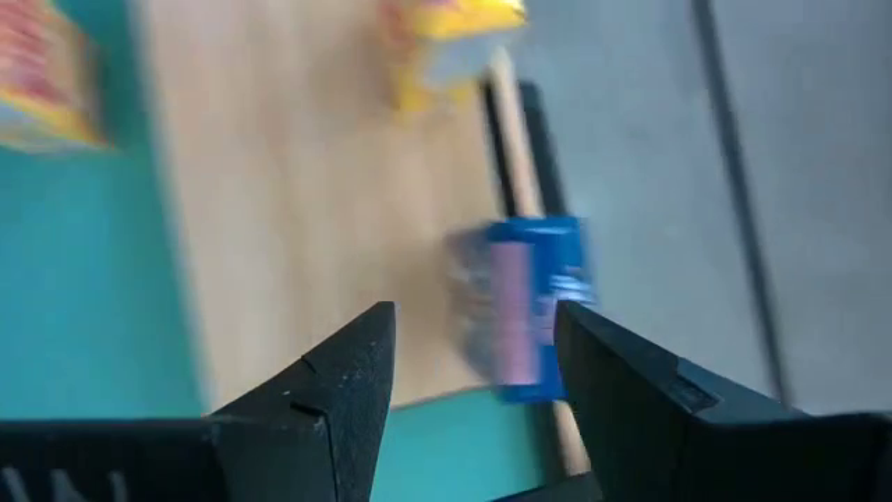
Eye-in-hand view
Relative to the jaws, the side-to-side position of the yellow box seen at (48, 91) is 21.5 cm to the left.
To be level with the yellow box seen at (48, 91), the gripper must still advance 14.8 cm.
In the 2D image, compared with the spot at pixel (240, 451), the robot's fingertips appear higher.
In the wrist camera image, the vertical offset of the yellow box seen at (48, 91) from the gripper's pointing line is 5.0 cm up.
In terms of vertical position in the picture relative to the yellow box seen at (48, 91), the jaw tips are further down.
